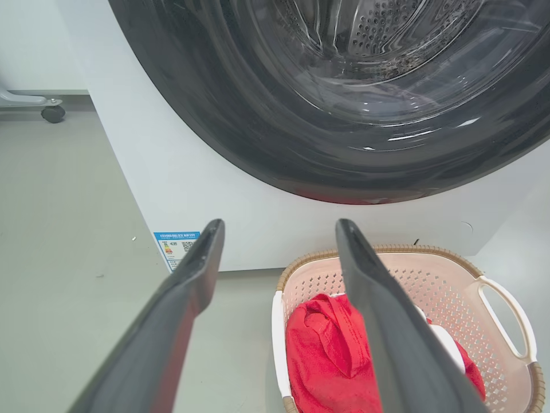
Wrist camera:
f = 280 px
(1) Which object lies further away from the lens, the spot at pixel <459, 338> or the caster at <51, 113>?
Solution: The caster at <51, 113>, by depth.
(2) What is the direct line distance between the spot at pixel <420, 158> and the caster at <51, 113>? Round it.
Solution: I get 1.10 metres.
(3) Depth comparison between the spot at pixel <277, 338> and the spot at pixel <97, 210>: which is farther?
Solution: The more distant is the spot at pixel <97, 210>.
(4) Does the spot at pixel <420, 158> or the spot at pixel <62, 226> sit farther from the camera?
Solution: The spot at pixel <62, 226>, by depth.
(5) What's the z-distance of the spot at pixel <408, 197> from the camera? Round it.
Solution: Around 0.36 metres.
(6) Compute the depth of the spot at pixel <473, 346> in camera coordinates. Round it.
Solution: The camera is 0.37 metres from the spot at pixel <473, 346>.
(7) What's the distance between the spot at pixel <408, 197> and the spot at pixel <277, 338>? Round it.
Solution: About 0.24 metres, straight-line.
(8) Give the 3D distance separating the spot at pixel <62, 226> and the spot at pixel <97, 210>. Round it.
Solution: Around 0.08 metres, point to point.
